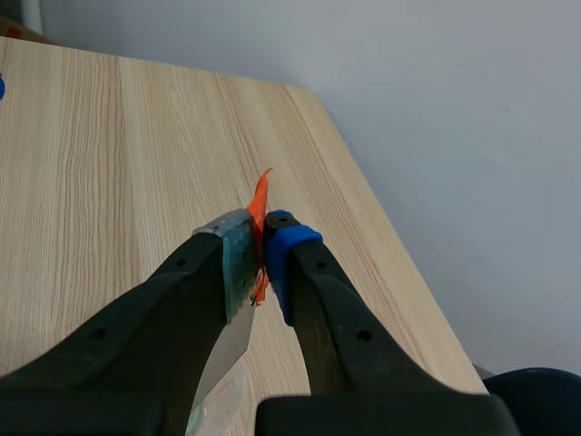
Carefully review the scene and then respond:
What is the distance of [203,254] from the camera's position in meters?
0.091

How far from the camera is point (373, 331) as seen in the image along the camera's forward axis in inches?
2.63

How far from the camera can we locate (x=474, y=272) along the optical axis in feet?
3.271

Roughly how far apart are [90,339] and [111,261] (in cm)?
35.9

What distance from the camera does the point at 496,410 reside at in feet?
0.141

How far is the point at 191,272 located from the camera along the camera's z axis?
83 millimetres

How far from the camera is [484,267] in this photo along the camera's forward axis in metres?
0.975

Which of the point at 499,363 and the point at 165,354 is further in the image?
the point at 499,363

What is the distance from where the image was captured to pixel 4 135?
0.424m

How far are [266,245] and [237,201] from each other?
0.387 m

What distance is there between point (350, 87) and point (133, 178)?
489 mm

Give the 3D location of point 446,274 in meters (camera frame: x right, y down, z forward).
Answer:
(0.435, 0.170, 1.028)

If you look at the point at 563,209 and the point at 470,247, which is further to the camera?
the point at 470,247

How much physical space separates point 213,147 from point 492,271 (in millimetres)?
835

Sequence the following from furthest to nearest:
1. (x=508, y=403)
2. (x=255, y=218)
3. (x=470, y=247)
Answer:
(x=470, y=247) → (x=508, y=403) → (x=255, y=218)

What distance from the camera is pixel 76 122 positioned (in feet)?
1.572

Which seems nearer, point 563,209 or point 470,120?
point 470,120

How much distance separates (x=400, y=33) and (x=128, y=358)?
73.8 cm

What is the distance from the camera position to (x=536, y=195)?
79.6 cm

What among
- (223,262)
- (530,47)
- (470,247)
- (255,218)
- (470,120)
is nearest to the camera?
(223,262)

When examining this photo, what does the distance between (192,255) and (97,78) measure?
0.584 m

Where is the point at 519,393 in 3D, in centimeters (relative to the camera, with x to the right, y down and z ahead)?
(29.4, 23.4, 46.1)

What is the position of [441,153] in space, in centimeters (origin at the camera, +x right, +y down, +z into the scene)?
(32.5, -13.9, 79.1)
